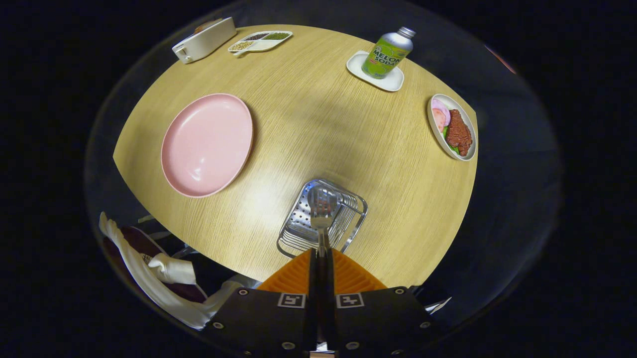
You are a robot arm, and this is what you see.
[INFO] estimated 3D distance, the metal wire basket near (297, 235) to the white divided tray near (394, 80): 42.7 cm.
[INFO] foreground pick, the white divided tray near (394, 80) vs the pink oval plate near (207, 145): The pink oval plate.
